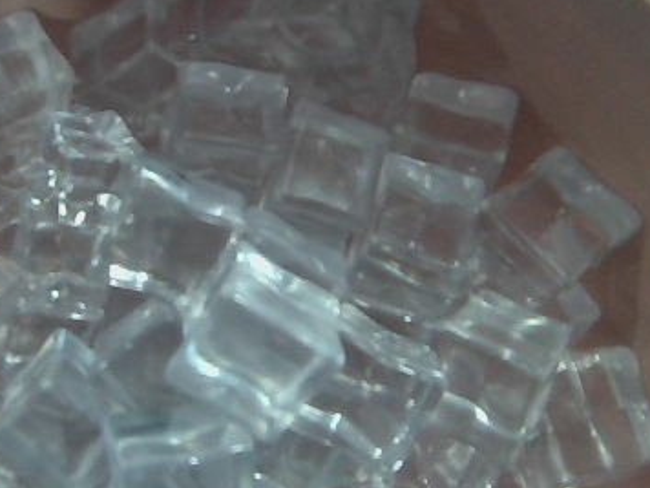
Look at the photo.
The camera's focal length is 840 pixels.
1. The ice at (x=236, y=337) is how far from point (x=103, y=474)? (in millimeters) Use a full sentence.
The ice at (x=236, y=337) lies at a distance from point (x=103, y=474) of about 42 mm.
2. Estimate the camera's range to the ice at (x=236, y=337). (in millimeters) Use a full sentence.
The range from the camera to the ice at (x=236, y=337) is 151 mm.
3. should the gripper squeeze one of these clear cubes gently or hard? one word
Gently
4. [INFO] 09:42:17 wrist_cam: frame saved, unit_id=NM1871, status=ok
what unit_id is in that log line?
NM1871
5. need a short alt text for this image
Pile of clear ice-like cubes
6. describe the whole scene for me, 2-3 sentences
A close-up view of a pile of clear, roughly cube-shaped pieces that look like ice cubes. They are heaped at different angles and catch bright highlights. A smooth brownish surface shows behind them and along the right side.
7. What's the depth of point (x=482, y=415) in this frame? (in millimeters) Use a full sentence.
The z-distance from the camera to point (x=482, y=415) is 176 mm.
